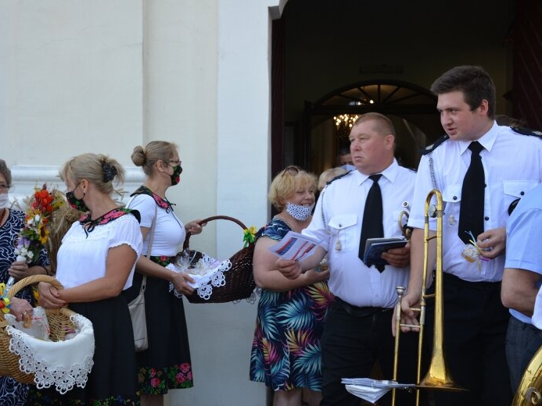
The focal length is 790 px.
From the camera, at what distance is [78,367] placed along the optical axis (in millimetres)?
3979

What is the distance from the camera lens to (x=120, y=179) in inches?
182

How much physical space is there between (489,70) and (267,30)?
21.5ft

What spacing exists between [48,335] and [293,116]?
8641 mm

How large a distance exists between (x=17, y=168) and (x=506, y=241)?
3759 millimetres

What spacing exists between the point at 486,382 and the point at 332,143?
10675 millimetres

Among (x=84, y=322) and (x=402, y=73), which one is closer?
(x=84, y=322)

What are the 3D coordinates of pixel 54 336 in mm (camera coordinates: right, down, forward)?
(-1173, 726, 4266)

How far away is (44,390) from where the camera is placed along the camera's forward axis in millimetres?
4468

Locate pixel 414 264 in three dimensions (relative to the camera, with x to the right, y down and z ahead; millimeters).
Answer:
(741, 316, 4078)

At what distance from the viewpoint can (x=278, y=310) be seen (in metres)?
5.16

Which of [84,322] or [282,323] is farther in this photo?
[282,323]

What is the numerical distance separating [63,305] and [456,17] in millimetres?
8892

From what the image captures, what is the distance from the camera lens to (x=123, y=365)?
4.35 metres

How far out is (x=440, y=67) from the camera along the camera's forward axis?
12.0m

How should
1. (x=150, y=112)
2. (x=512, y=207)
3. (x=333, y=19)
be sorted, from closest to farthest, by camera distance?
1. (x=512, y=207)
2. (x=150, y=112)
3. (x=333, y=19)

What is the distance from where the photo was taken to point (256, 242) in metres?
5.12

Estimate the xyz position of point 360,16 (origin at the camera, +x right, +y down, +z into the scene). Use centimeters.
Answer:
(131, -275, 1166)

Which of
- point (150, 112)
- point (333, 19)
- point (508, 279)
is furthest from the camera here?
point (333, 19)

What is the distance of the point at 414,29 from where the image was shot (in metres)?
11.8

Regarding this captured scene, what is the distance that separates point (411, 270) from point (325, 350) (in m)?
0.75

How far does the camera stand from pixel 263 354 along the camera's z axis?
5.23 meters
